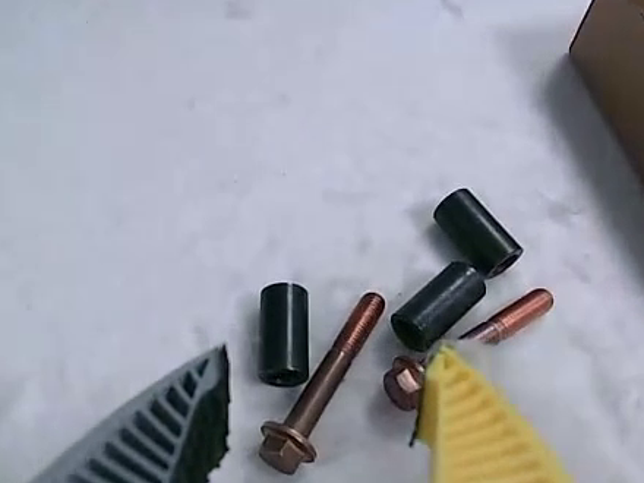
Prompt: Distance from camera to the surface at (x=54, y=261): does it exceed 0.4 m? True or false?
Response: false

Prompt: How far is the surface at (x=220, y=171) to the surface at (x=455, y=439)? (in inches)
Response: 7.8 in

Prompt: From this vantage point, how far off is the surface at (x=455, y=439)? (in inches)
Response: 4.1 in

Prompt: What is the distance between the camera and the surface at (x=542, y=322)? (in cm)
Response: 25.4 cm

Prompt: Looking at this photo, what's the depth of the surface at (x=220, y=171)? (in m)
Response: 0.281 m

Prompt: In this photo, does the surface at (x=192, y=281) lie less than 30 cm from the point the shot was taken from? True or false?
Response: true

